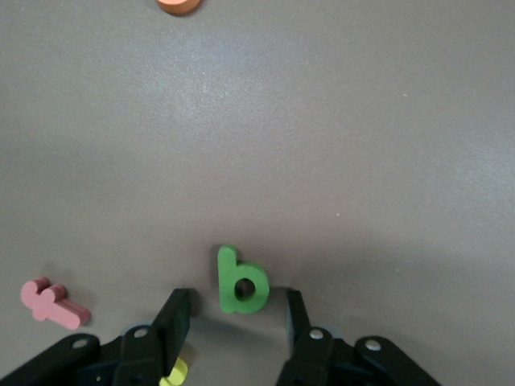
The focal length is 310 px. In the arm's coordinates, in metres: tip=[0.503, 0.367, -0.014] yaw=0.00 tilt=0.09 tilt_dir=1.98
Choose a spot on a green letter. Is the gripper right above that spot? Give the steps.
Green letter: pixel (240, 283)
Where the gripper would land: (239, 307)
Error right in the picture ~ 0.001 m
Error up in the picture ~ 0.015 m
Picture right, in the arm's axes = (cos(yaw), sin(yaw)) = (cos(0.00), sin(0.00)) = (1.000, 0.000)
Picture up, in the arm's axes = (-sin(yaw), cos(yaw)) = (0.000, 1.000)
Move = error right * picture right + error up * picture up = 0.001 * (1.000, 0.000) + 0.015 * (0.000, 1.000) = (0.001, 0.015) m
Target = tip + move = (0.503, 0.367) + (0.001, 0.015) = (0.504, 0.382) m
Distance to move = sqrt(0.001**2 + 0.015**2) = 0.015 m
Lined up (within 0.02 m)? 0.015 < 0.02, so yes
